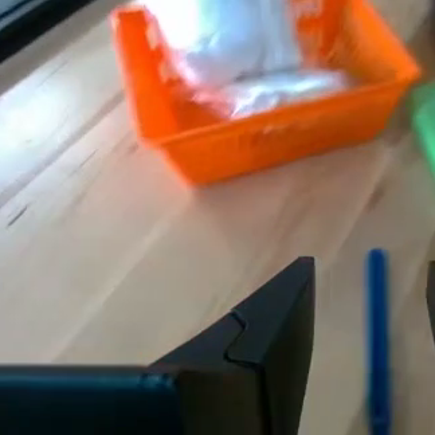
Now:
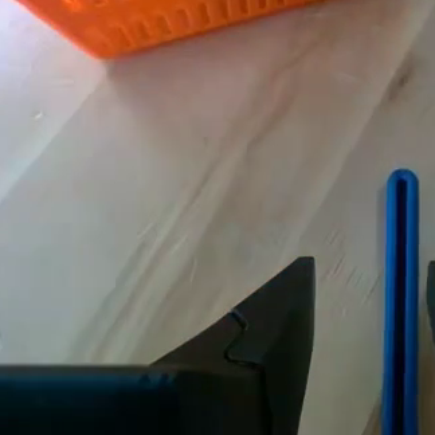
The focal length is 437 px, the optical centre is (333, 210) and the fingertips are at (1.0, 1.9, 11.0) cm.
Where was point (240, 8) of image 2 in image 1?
[278, 157]
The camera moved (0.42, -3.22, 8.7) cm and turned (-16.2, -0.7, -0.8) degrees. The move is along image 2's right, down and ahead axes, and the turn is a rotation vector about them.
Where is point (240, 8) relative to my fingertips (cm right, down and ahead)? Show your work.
Same point in image 1: (278, 157)
Lens distortion: small
With the camera's turn undone = (278, 157) rotated by (16.2, 0.7, 0.8) degrees = (281, 23)
Disparity in x = 281 − 240 = 41 px
Pixels from centre = 281 − 333 = -52 px
Depth = (focal length × move right − pixels from centre × move ahead) / disparity = (437 × 0.42 − (-52) × 8.7) / 41 = (183.54 − (-452.4)) / 41 = 635.94 / 41 = 15.5 cm
Right of the camera = (x − centre x) × depth / focal length = (240 − 333) × 15.5 / 437 = -3.3 cm
Down from the camera = (y − centre y) × depth / focal length = (8 − 210) × 15.5 / 437 = -7.2 cm
From the fingertips = (right, down, depth) − fingertips = (-3.3, -7.2, 15.5) − (1.0, 1.9, 11.0) = (-4.3, -9.1, 4.5) cm
If I closed now, would that point be between the fingertips? no
